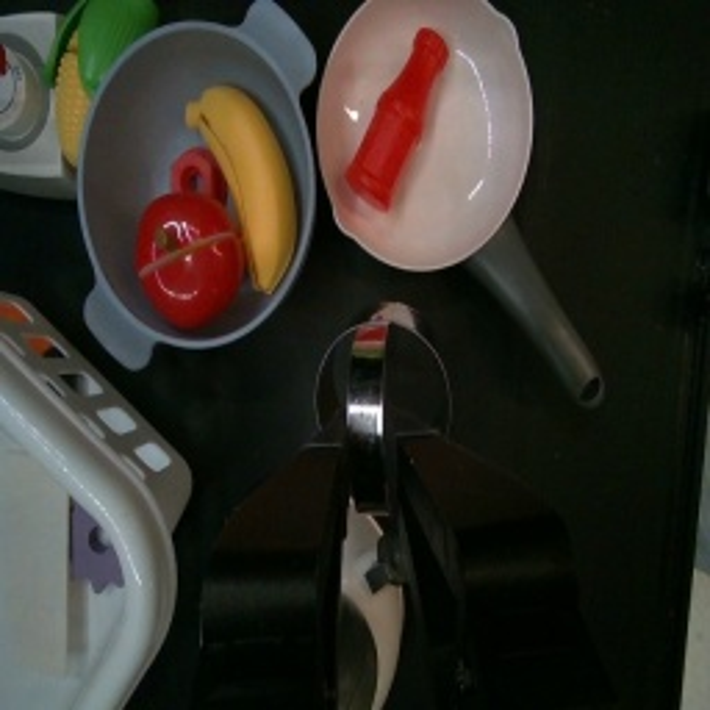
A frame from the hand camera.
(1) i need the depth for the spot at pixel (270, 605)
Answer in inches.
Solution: It's 2.7 inches away.
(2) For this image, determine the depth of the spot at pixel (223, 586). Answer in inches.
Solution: Approximately 2.8 inches.
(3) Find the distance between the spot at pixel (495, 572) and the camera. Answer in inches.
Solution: That's 2.8 inches.
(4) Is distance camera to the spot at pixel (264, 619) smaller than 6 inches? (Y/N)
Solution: Y.
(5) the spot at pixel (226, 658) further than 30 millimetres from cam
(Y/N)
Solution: Y.
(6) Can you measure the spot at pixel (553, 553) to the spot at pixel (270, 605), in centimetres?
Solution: Estimated: 4.7 centimetres.
